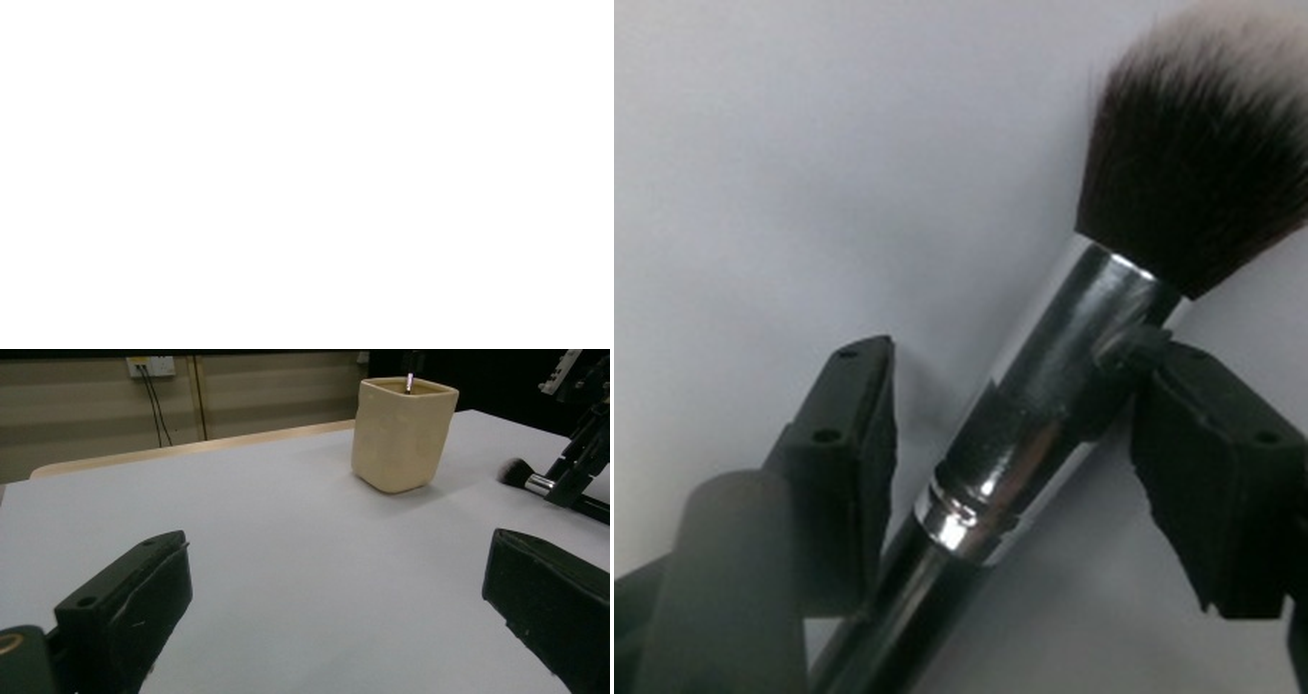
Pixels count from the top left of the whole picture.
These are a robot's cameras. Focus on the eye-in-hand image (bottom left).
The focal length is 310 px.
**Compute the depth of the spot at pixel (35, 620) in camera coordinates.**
Approx. 20.0 cm

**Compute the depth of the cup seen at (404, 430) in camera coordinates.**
Approx. 30.3 cm

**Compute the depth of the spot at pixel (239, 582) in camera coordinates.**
Approx. 23.4 cm

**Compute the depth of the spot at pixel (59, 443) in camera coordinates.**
Approx. 121.0 cm

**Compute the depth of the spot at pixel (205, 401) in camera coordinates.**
Approx. 144.2 cm

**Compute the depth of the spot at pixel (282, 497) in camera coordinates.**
Approx. 33.9 cm

